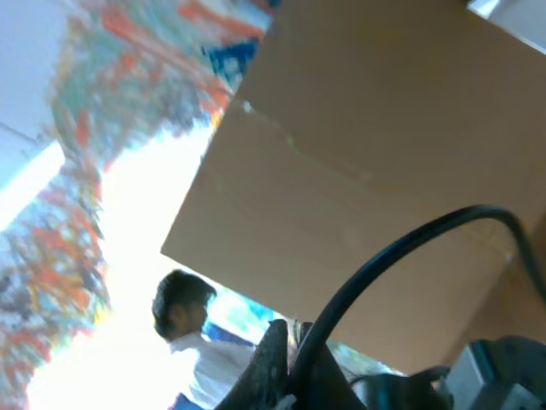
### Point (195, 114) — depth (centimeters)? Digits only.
229.8

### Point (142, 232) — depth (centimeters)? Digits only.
246.7

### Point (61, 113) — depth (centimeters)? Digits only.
234.3

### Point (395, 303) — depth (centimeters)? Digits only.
89.0

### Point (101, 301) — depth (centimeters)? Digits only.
257.0

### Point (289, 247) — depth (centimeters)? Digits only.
87.9

